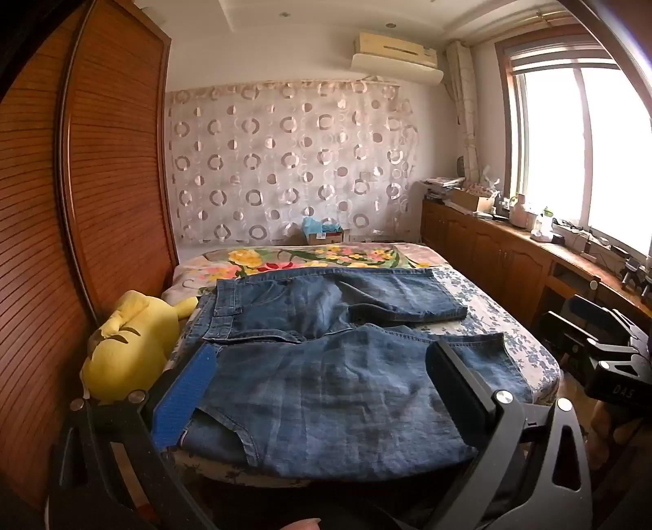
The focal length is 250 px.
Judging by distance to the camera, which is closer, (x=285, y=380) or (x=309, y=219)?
(x=285, y=380)

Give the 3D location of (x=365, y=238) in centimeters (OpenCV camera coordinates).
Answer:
(43.6, -32.9, 235.4)

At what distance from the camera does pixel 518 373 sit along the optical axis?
292mm

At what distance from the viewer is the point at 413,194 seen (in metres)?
2.23

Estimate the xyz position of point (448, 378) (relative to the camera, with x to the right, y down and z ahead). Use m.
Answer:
(0.050, 0.041, 0.083)

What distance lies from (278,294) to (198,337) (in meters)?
0.20

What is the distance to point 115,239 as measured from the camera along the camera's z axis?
707 millimetres

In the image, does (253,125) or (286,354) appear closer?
(286,354)

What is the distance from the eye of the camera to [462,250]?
5.807 feet

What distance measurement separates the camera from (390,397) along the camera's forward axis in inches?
10.86

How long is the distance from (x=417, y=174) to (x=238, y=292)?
2.21 m

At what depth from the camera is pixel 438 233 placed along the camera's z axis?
82.10 inches

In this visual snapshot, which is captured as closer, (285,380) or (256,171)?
(285,380)

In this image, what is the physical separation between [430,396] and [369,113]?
7.538 ft

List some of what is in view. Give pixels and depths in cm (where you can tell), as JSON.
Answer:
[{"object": "bed", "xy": [529, 350], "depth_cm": 33.4}, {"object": "floral cover", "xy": [285, 256], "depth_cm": 147.3}, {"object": "patterned curtain", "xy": [285, 162], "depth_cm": 201.6}, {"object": "yellow plush toy", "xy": [126, 350], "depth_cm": 42.3}, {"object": "wooden wardrobe", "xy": [82, 203]}]

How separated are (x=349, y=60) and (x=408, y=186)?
1.36 m

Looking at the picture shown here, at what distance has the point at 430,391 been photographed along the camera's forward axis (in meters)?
0.28

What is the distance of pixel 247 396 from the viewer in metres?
0.28
